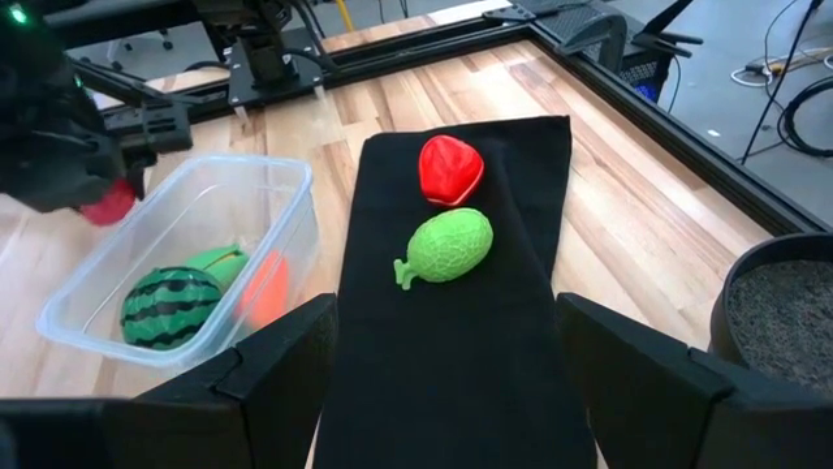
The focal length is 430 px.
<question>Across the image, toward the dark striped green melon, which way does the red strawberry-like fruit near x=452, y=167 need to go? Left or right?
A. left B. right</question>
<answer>A</answer>
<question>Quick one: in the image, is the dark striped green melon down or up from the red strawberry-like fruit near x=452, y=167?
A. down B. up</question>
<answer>A</answer>
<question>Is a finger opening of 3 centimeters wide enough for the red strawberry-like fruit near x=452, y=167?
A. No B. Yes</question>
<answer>A</answer>
